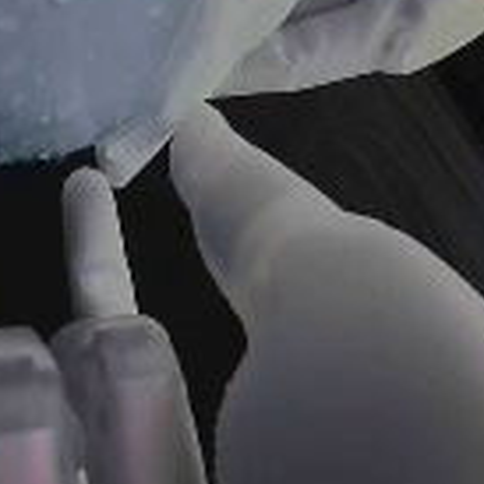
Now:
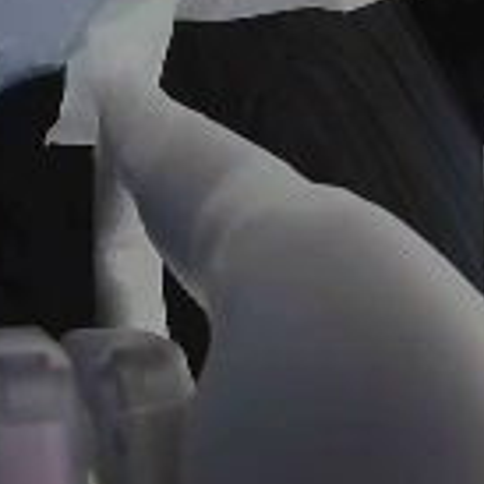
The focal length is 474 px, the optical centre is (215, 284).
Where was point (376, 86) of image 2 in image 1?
[415, 162]
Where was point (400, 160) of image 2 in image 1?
[442, 235]
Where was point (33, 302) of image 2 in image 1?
hidden
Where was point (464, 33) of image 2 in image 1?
out of view
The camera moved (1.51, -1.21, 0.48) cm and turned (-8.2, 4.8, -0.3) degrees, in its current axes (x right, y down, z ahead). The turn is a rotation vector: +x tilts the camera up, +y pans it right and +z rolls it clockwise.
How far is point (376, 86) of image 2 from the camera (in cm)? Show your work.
Same point in image 1: (415, 162)
Lens distortion: too large to triangulate
Estimated depth: about 168.6 cm
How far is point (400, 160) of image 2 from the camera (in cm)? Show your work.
Same point in image 1: (442, 235)
Lens distortion: too large to triangulate
Estimated depth: about 167.0 cm
